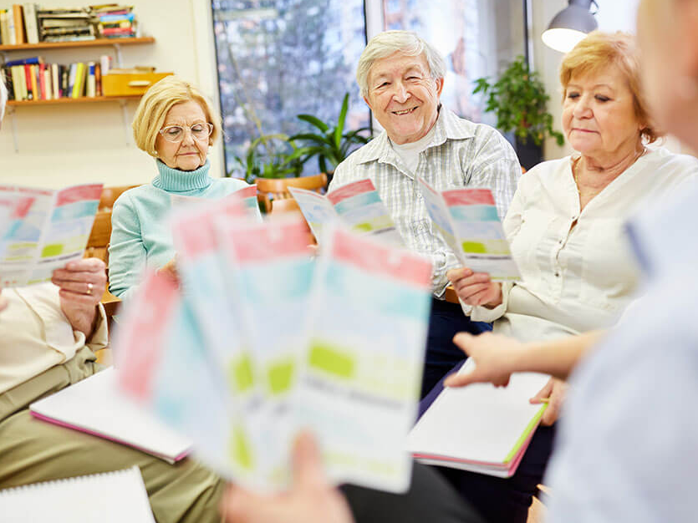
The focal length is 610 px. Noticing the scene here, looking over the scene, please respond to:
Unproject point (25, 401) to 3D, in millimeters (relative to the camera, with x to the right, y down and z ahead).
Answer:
(-671, 291, 1263)

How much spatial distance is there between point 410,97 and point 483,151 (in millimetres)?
312

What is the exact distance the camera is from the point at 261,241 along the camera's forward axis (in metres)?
0.56

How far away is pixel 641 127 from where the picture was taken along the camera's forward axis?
4.95ft

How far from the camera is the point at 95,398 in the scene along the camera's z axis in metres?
1.27

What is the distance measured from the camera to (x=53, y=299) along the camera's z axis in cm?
138

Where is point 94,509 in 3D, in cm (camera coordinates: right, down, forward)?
(-41, 40, 98)

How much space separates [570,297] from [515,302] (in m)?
0.14

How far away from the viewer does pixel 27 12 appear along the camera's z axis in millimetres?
4521

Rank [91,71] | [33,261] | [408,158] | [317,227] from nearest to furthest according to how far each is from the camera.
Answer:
1. [33,261]
2. [317,227]
3. [408,158]
4. [91,71]

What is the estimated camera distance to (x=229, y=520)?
1.91 ft

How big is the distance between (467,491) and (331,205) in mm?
688

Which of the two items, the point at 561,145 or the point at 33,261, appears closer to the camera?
the point at 33,261

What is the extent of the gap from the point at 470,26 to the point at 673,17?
16.5 feet

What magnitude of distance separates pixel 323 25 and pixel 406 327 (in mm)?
5080

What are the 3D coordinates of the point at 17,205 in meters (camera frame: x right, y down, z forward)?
(-0.51, -0.09, 0.94)

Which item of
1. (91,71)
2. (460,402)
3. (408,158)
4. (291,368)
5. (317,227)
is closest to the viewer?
(291,368)

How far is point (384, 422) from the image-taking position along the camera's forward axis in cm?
57

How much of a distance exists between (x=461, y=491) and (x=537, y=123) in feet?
13.1

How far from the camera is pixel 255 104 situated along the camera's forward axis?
17.2 ft

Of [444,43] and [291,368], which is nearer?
[291,368]

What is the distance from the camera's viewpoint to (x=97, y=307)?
1.48 metres

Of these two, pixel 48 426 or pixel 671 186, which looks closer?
pixel 48 426
